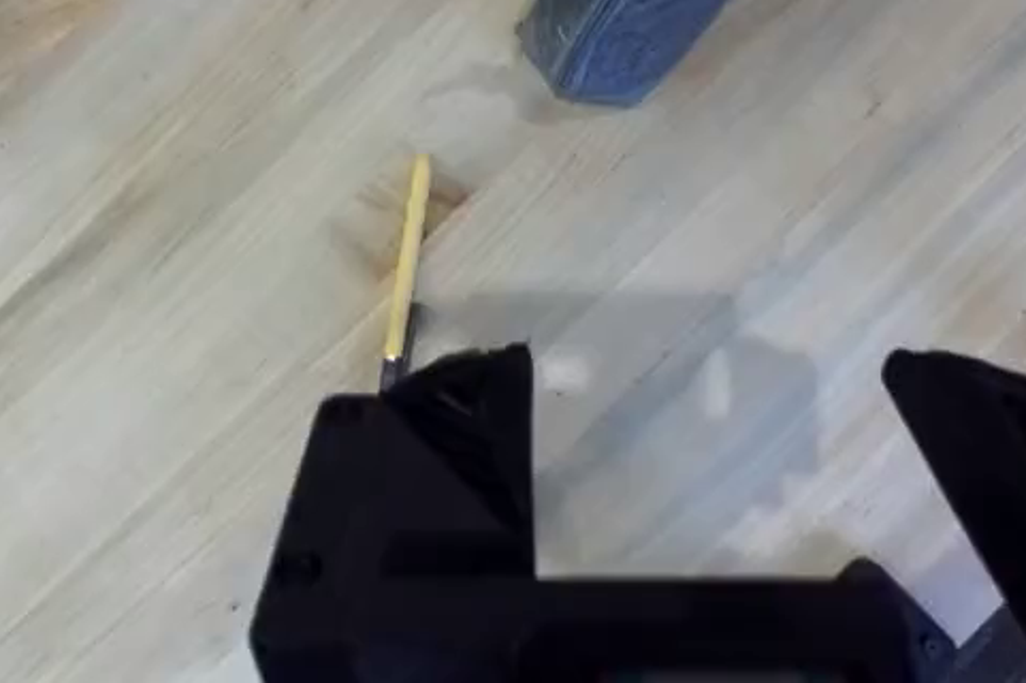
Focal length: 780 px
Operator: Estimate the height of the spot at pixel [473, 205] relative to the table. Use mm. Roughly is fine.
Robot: Approx. 0 mm.
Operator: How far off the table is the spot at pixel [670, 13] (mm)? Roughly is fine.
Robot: Approx. 62 mm.
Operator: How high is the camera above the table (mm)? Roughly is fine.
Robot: Approx. 429 mm.
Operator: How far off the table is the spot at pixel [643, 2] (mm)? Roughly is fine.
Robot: Approx. 74 mm.
